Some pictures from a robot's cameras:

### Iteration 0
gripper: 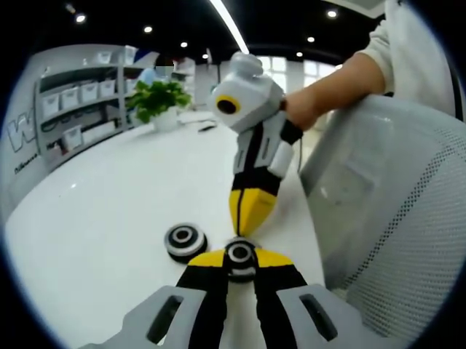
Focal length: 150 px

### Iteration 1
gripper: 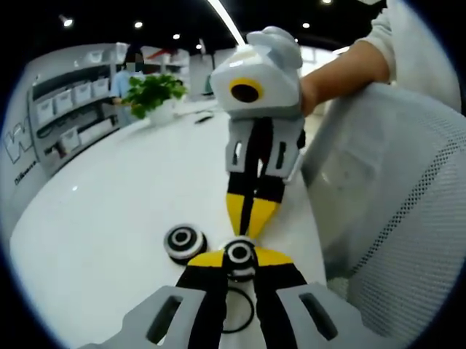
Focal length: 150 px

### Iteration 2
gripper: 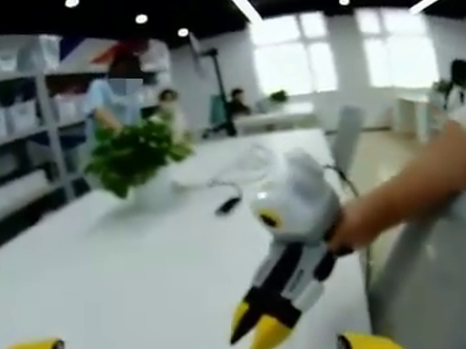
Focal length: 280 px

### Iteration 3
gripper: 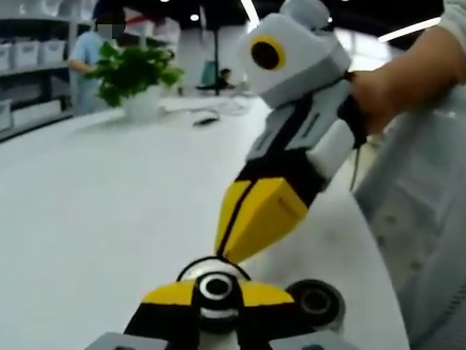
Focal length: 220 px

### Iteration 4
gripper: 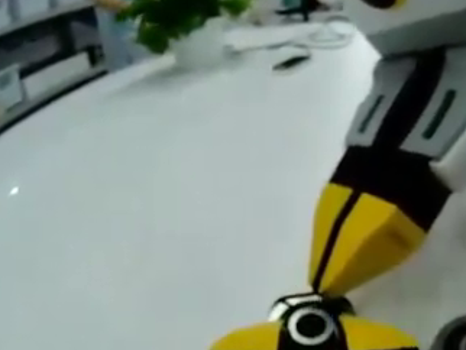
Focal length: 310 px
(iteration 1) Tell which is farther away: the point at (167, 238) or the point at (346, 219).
the point at (346, 219)
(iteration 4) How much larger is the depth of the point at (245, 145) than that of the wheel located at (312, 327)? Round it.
0.20 metres
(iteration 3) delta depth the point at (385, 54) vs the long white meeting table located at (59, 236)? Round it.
3.77 metres
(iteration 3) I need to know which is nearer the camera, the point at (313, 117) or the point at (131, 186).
the point at (313, 117)
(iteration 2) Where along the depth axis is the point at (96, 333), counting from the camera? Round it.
0.37 metres
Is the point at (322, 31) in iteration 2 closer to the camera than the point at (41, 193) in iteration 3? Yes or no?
no
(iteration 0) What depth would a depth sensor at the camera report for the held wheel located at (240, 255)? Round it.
0.12 metres
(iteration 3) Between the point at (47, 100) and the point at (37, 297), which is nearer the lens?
the point at (37, 297)
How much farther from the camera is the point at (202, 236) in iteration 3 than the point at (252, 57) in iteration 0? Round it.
0.07 metres
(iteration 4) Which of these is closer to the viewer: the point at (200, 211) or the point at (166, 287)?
the point at (166, 287)
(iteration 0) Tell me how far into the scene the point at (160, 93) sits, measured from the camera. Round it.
0.61 metres
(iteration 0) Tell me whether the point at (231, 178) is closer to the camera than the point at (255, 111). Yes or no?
no
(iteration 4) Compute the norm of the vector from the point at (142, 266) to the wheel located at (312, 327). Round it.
0.12 metres
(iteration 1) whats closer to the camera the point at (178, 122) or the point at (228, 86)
the point at (228, 86)
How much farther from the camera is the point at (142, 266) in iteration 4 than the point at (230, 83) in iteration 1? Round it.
0.11 metres
